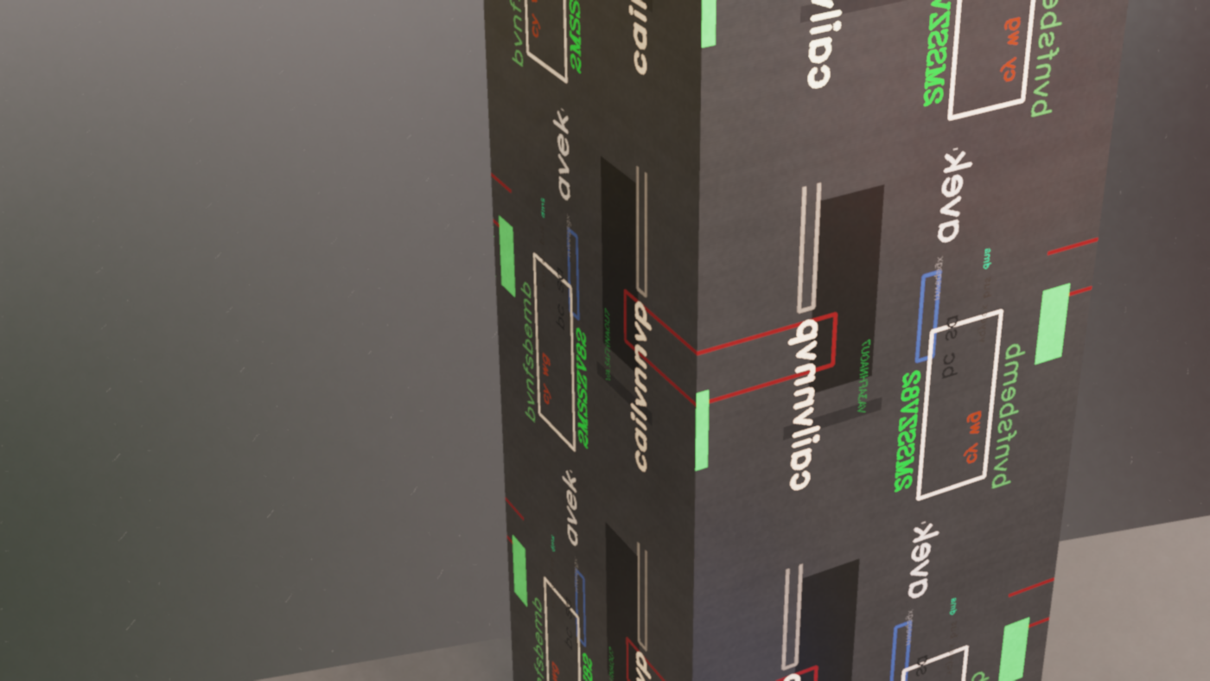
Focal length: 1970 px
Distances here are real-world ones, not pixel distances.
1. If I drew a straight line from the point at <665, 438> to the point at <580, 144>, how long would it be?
0.046 m.
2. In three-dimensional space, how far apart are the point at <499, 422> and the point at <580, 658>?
1.857 m.
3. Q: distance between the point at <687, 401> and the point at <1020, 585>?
0.086 m.
